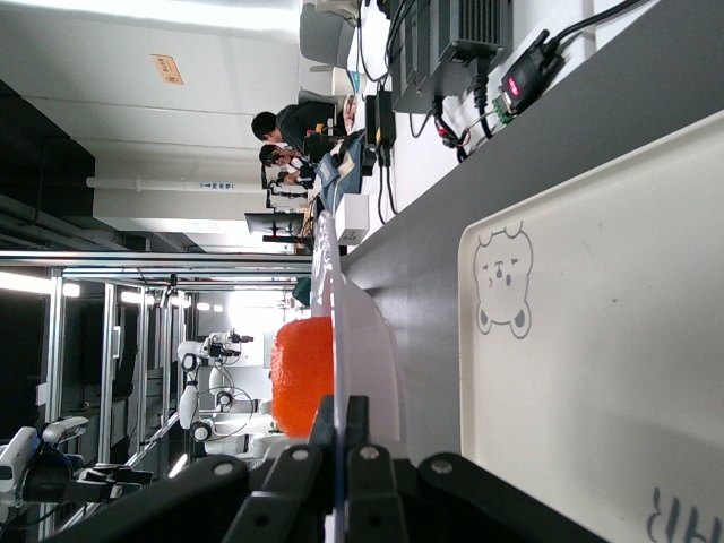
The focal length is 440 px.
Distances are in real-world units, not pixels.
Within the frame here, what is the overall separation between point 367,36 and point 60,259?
3.620 feet

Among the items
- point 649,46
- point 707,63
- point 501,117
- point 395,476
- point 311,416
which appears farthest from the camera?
point 501,117

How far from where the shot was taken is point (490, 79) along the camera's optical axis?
1.440 feet

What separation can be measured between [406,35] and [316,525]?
57.7cm

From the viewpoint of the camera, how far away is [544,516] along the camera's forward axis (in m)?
0.091

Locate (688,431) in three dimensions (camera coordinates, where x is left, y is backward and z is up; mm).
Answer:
(-161, -216, -79)

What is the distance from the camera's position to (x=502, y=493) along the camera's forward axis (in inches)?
3.89

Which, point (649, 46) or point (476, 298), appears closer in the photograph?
point (649, 46)

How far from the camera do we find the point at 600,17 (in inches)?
11.62

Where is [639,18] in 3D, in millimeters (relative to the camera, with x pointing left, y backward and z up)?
(-161, -255, 149)

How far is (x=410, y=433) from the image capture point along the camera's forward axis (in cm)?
68.4

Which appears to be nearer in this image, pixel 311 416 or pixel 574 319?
pixel 311 416

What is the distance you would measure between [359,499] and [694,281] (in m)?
0.210

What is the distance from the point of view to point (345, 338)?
16.6 cm

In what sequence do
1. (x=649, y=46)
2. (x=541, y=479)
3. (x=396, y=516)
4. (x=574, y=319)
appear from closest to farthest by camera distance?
(x=396, y=516) < (x=649, y=46) < (x=574, y=319) < (x=541, y=479)

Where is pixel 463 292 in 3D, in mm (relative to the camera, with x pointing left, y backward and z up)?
(-106, -474, -21)

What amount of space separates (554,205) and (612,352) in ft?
0.382

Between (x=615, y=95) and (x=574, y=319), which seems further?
(x=574, y=319)

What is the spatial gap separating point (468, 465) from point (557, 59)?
1.105 ft

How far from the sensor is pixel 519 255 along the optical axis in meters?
0.375

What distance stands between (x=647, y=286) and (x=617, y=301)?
2.5cm

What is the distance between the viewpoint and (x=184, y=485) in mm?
103

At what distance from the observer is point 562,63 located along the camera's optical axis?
1.103 ft
